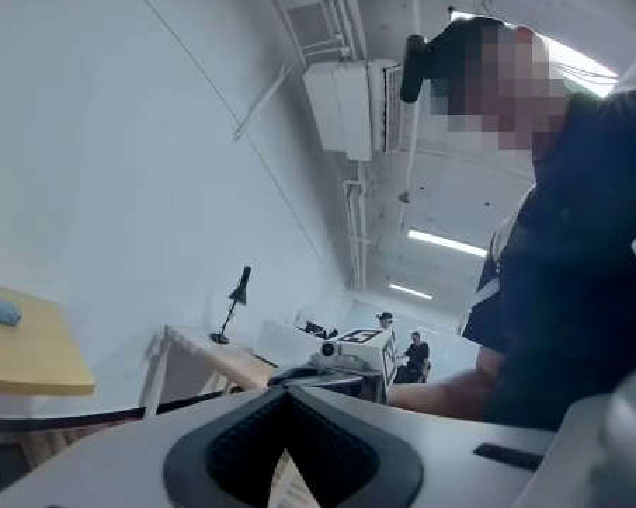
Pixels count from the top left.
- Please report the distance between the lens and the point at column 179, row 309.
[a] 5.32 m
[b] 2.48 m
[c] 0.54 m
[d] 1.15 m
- [d] 1.15 m
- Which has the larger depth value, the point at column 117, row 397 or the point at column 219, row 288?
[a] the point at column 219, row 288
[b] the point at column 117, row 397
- [a] the point at column 219, row 288
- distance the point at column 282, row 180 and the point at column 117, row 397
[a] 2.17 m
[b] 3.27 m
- [a] 2.17 m
